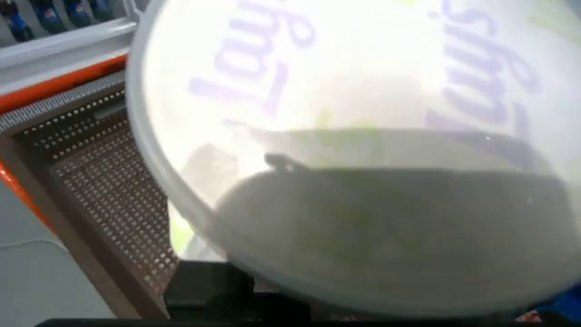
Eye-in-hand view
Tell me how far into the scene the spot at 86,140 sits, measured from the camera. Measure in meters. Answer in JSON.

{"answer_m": 0.517}

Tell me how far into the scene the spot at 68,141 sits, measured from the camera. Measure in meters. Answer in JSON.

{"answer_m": 0.495}

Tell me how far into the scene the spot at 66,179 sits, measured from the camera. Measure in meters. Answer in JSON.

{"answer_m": 0.468}

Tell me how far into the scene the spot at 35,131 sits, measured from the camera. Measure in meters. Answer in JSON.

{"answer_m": 0.457}

